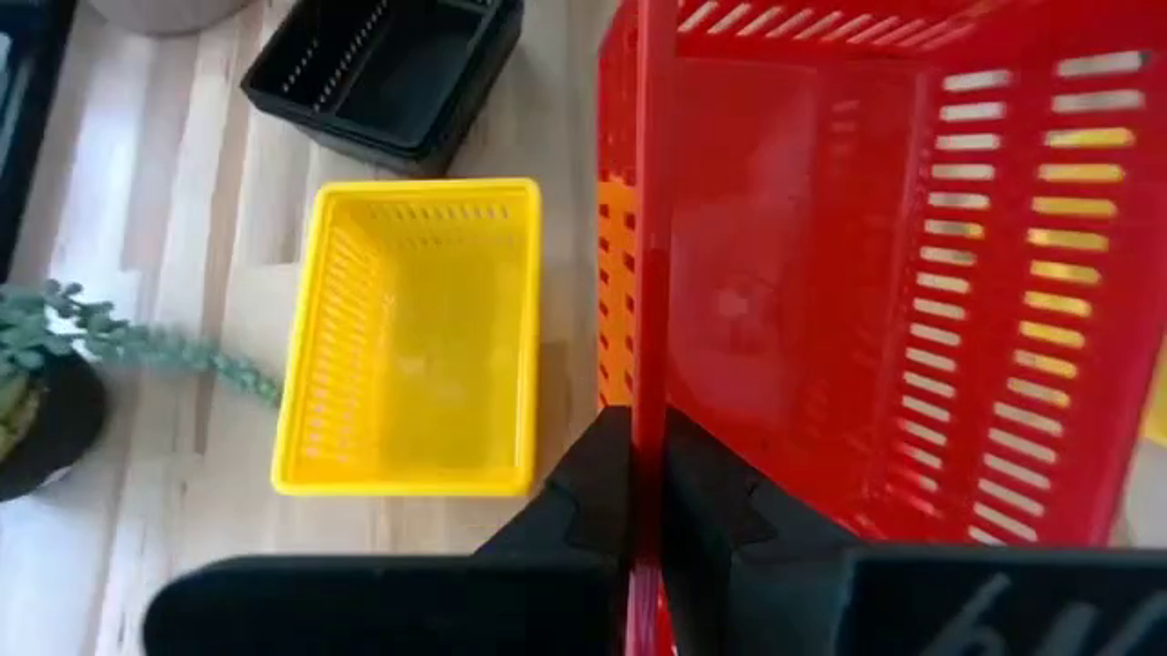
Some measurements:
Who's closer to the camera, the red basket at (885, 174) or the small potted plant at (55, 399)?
the red basket
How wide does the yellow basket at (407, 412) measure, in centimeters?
11.8 centimeters
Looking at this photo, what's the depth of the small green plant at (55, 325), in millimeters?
298 millimeters
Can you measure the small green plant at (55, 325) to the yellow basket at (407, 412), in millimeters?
180 millimeters
